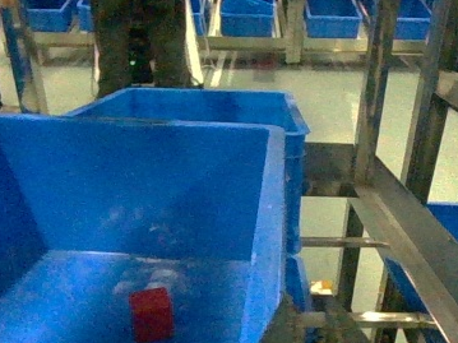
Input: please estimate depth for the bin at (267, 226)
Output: roughly 310 mm
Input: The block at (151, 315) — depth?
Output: roughly 471 mm
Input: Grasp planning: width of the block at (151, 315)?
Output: roughly 37 mm
